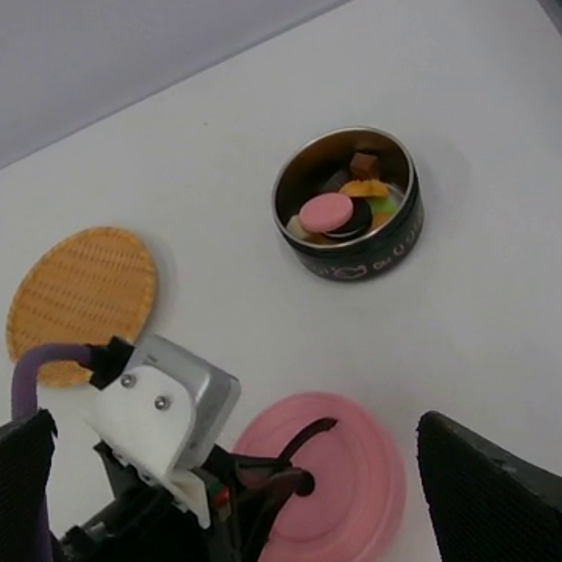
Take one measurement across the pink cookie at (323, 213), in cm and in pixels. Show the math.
Physical span ≈ 4.3 cm
Endpoints: (300, 213), (352, 213)
Span in the image = 352 − 300 = 52 px
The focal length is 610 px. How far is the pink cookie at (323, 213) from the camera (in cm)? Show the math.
Distance = focal length × physical span ÷ span in the image = 610 × 4.3 ÷ 52 = 50.4 cm
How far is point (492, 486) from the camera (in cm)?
10.4
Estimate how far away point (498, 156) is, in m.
0.519
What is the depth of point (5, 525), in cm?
11.8
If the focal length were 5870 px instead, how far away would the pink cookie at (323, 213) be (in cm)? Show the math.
Distance = focal length × physical span ÷ span in the image = 5870 × 4.3 ÷ 52 = 485.4 cm
